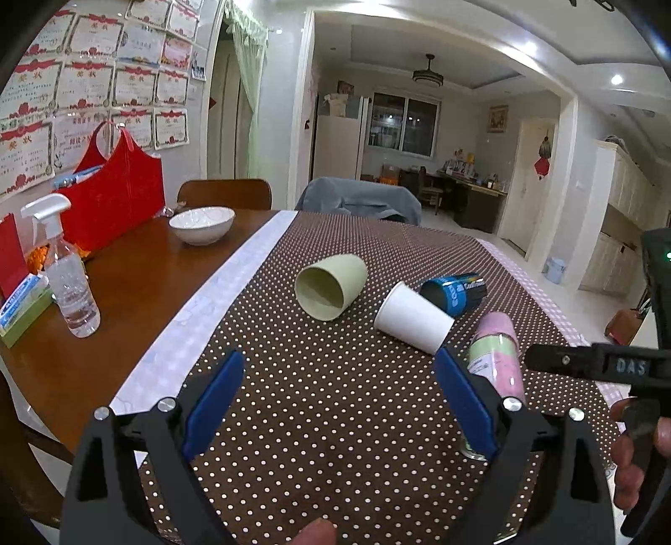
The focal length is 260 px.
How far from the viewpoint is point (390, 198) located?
1.011 meters

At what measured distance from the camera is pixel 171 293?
0.362 meters

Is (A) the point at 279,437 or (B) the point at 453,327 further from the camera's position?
(B) the point at 453,327

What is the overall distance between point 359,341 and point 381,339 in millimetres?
30

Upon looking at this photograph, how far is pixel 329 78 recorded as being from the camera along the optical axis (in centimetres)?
338.4

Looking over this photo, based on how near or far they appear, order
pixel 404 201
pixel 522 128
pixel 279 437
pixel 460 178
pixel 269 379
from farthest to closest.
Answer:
pixel 460 178 → pixel 522 128 → pixel 404 201 → pixel 269 379 → pixel 279 437

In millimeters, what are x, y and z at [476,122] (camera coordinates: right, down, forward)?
(2797, -3204, 3913)

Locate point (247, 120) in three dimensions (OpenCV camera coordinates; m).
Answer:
(-0.813, -1.450, 1.890)

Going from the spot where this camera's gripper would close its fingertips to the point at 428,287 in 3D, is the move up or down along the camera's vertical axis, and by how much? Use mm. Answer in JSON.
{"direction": "up", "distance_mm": 25}

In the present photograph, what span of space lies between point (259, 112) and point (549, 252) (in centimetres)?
353.4

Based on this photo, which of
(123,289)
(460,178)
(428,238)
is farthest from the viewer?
(460,178)

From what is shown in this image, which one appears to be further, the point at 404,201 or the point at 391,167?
the point at 391,167

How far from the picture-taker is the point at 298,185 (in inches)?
98.55

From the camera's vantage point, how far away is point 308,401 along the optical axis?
238 mm

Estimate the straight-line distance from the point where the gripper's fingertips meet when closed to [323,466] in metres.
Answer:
0.131

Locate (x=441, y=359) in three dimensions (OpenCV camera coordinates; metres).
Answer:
(0.047, 0.035, 0.107)

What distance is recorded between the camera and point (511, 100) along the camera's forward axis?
276.1 cm

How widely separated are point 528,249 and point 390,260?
3322 mm

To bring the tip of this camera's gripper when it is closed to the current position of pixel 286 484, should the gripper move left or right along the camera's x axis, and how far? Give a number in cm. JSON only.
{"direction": "left", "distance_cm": 4.1}

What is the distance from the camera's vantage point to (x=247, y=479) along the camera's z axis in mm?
156

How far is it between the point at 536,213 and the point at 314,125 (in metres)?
3.542

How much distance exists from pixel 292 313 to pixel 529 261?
11.651ft

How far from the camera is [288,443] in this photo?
7.64 inches

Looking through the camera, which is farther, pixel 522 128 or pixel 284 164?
pixel 522 128

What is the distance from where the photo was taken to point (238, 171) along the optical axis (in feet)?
6.982

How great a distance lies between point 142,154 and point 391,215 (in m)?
0.948

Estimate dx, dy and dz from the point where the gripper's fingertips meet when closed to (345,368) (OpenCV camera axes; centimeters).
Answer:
(0.9, 6.4, 15.2)
